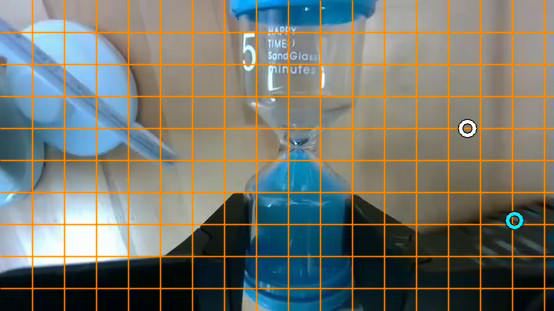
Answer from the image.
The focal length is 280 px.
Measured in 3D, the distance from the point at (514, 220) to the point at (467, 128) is 4.6cm.
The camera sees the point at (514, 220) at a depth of 12.4cm.
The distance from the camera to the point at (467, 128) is 12.7cm.
